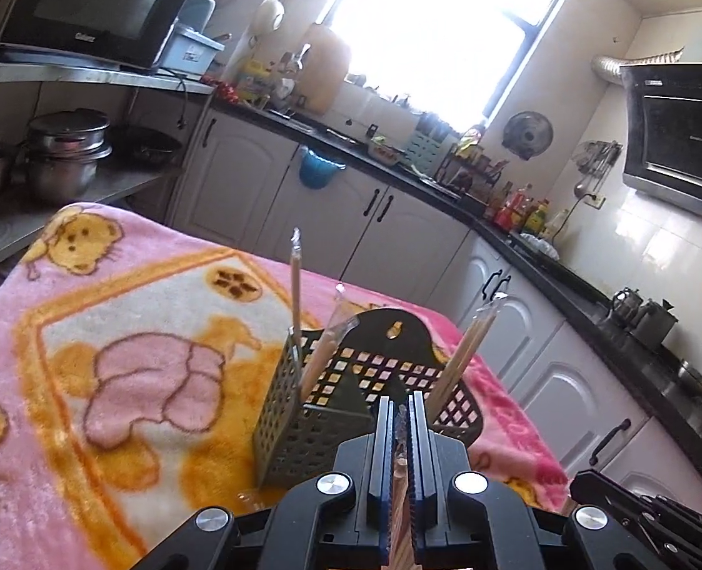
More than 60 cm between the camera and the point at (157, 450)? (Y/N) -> N
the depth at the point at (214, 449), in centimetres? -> about 30 cm
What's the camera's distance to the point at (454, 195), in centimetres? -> about 184 cm
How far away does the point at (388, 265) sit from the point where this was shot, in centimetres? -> about 171 cm
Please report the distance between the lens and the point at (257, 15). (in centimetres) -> about 149 cm
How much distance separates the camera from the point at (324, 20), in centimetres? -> about 182 cm
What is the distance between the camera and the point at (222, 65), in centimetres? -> about 154 cm
